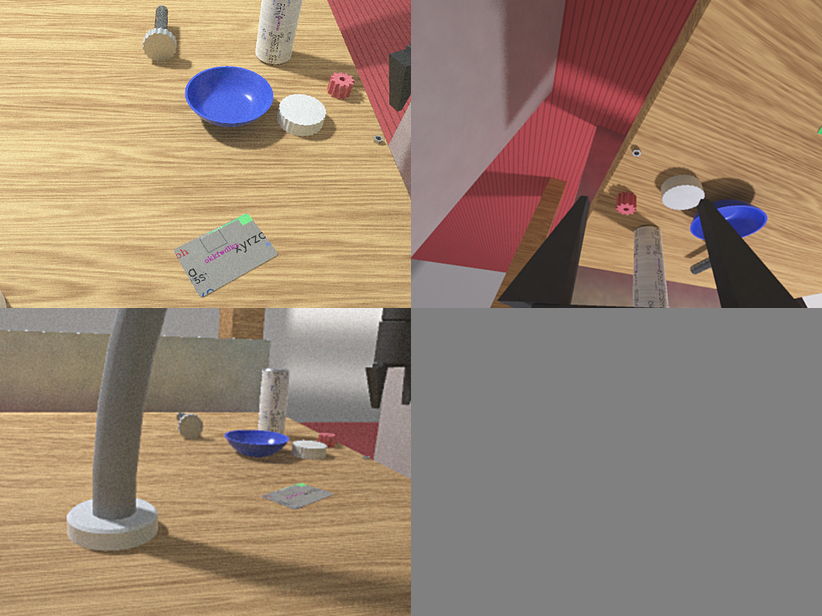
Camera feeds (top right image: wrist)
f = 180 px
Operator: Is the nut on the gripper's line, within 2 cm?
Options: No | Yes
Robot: No
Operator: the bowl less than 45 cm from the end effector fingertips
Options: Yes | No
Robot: Yes
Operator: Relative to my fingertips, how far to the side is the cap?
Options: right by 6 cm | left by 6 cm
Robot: right by 6 cm
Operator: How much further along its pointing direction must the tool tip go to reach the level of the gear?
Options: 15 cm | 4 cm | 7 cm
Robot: 7 cm
